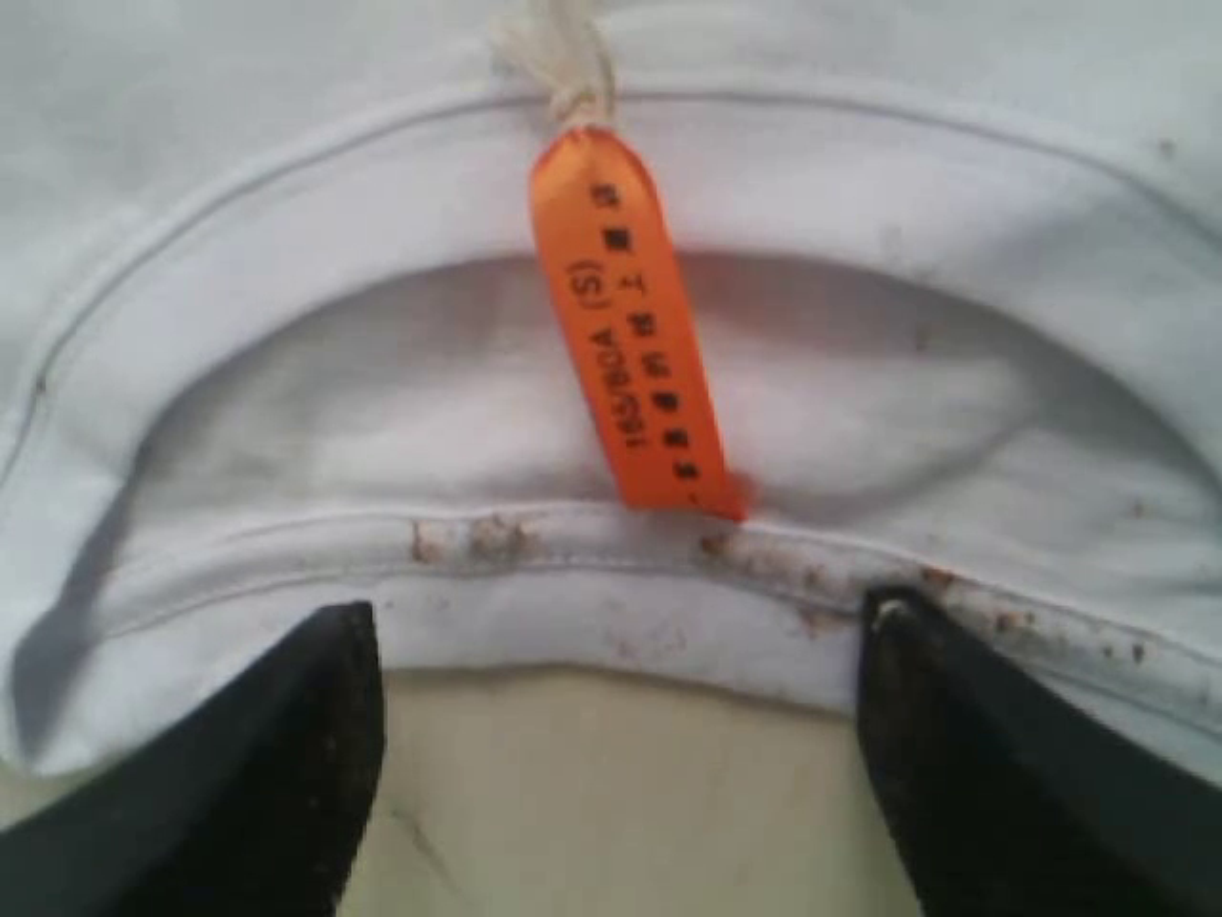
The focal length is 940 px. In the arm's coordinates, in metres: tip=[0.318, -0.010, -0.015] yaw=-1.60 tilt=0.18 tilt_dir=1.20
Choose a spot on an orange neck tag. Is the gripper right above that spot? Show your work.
Orange neck tag: pixel (631, 325)
Going straight down, the gripper lands at: (629, 638)
Offset right in the image: about 0.002 m
Offset up in the image: about 0.045 m
Image right, in the arm's axes = (cos(yaw), sin(yaw)) = (cos(-1.60), sin(-1.60)) = (-0.029, -1.000)
Image up, in the arm's axes = (-sin(yaw), cos(yaw)) = (1.000, -0.029)
Move = offset right * image right + offset up * image up = 0.002 * (-0.029, -1.000) + 0.045 * (1.000, -0.029) = (0.045, -0.003) m
Goal = tip + move = (0.318, -0.010) + (0.045, -0.003) = (0.363, -0.013) m
Distance to move = sqrt(0.045^2 + (-0.003)^2) = 0.045 m
Lined up (within 0.02 m)? 0.045 >= 0.02, so no
